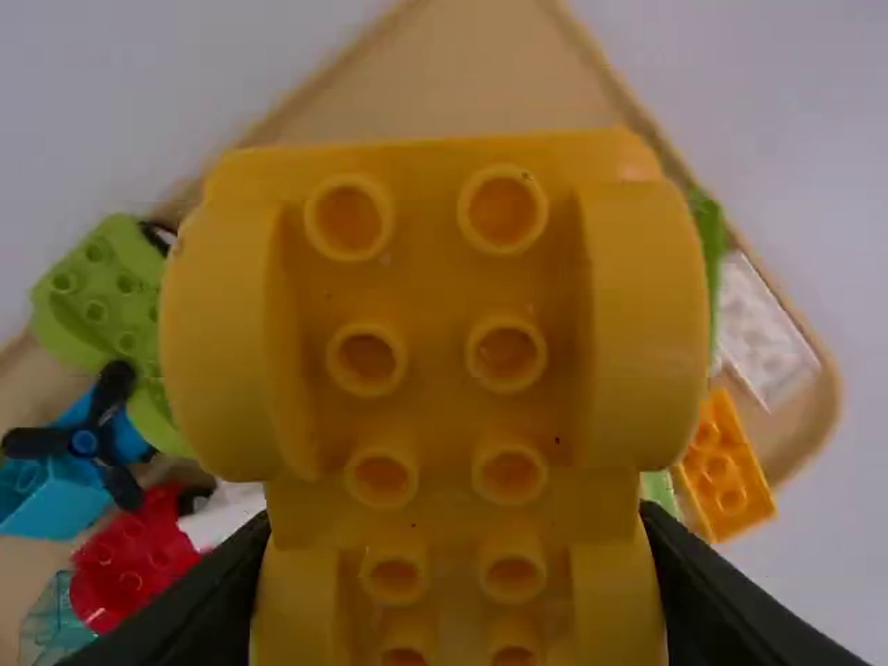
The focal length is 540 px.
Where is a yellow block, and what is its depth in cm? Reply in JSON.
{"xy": [441, 340], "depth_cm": 6.6}
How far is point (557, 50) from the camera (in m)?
0.226
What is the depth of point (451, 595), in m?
0.077
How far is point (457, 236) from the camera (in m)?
0.064
